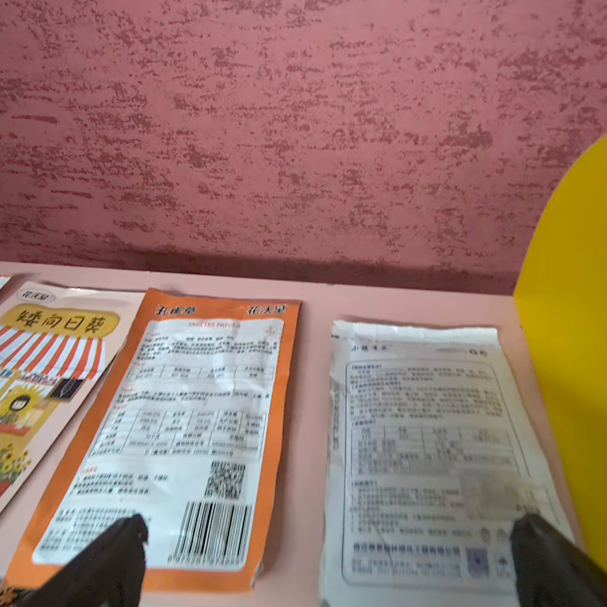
### The white seed bag at (428, 458) — how far ahead of the fingertips along the approach axis? Use centimeters. Answer in a sentence.
The fingertips would draw even with the white seed bag at (428, 458) after a forward move of 7.8 centimeters.

### what's the side-to-side gap from the fingers to the orange-bordered bag at (188, 436)
Use centimeters. Answer in a sentence.
The left-right offset of the orange-bordered bag at (188, 436) with respect to the end effector is 7.0 centimeters to the left.

### At what distance from the camera does the orange-bordered bag at (188, 436) appear? Use centimeters. Answer in a sentence.
The camera is separated from the orange-bordered bag at (188, 436) by 19.9 centimeters.

